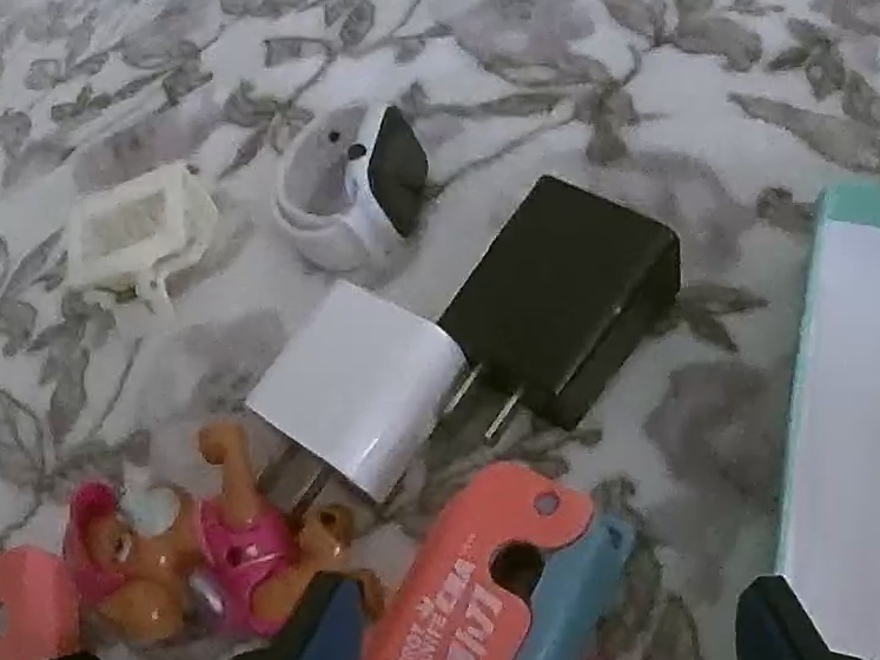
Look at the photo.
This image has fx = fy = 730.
Measuring horizontal pixel position from the image's left edge, is the black charger at (566, 299) nearer to that edge than the white hair clip?
Answer:
No.
In a swap of the white hair clip and the white charger at (359, 400), is the white hair clip's trip across the image toward the right or left?
Answer:
Right.
Horizontally speaking, is the black charger at (566, 299) between the white charger at (359, 400) and the left edge of the image?
Answer:
No.
With a dark bar growing down from the image's top, would the white charger at (359, 400) stay uncovered longer than the white hair clip?
Answer:
Yes.
